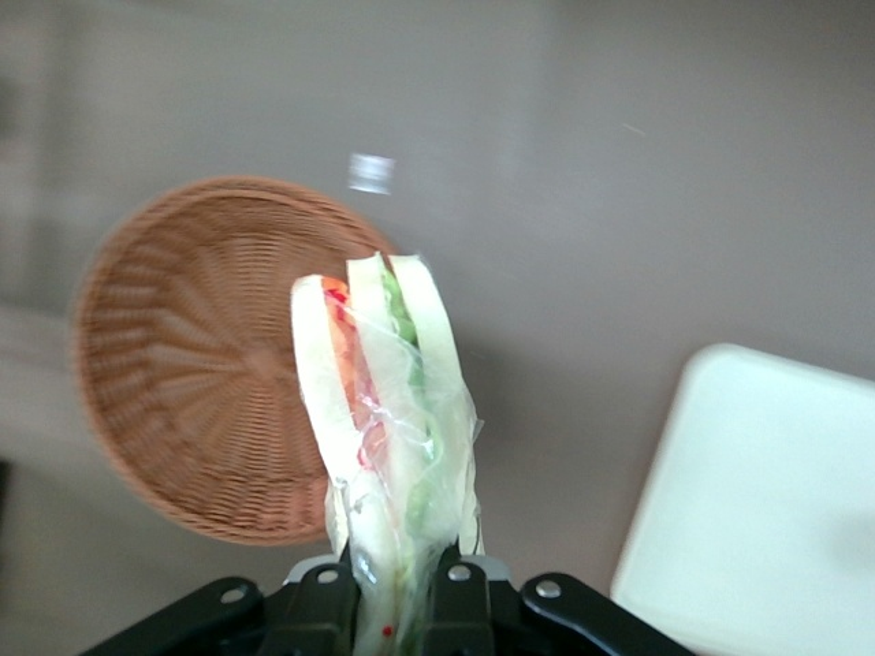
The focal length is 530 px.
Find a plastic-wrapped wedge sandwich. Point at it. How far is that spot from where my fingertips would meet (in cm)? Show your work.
Where the fingertips would meet: pixel (402, 505), depth ≈ 16.3 cm
Plastic-wrapped wedge sandwich: pixel (390, 409), depth ≈ 14.8 cm
Forward = object depth - fingertip depth = 14.8 - 16.3 = -1.5 cm
Right of the fingertips ≈ -0.2 cm
Down from the fingertips ≈ -3.2 cm
Distance = sqrt(forward^2 + right^2 + down^2) = sqrt((-1.5)^2 + (-0.2)^2 + (-3.2)^2) = 3.5 cm
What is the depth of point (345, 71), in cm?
43.6
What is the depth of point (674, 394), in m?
0.45
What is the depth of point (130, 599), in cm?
51.4
